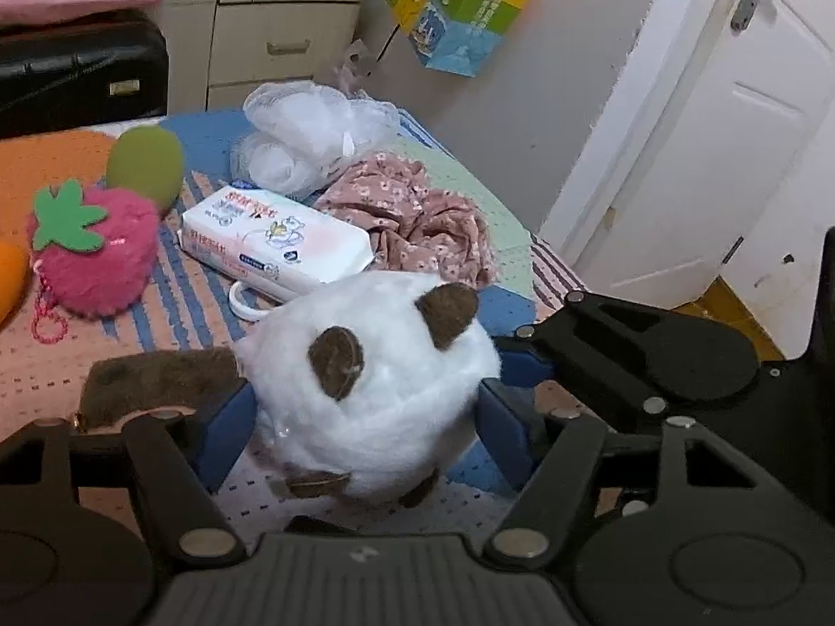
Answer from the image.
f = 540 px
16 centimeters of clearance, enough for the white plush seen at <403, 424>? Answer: yes
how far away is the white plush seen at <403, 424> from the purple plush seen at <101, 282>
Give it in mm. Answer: 125
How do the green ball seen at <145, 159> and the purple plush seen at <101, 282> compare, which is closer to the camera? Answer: purple plush
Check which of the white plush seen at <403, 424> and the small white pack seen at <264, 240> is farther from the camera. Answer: small white pack
